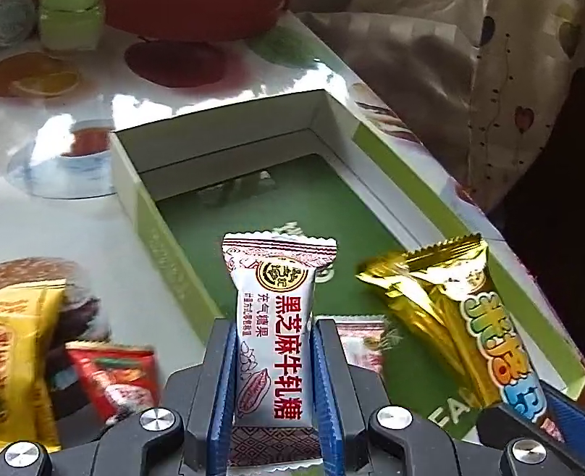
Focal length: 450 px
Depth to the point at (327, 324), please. Close to 0.118 m.
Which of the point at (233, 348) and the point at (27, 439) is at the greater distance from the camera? The point at (27, 439).
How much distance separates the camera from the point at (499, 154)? Around 0.592 m.
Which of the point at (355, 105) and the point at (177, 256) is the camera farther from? That's the point at (355, 105).
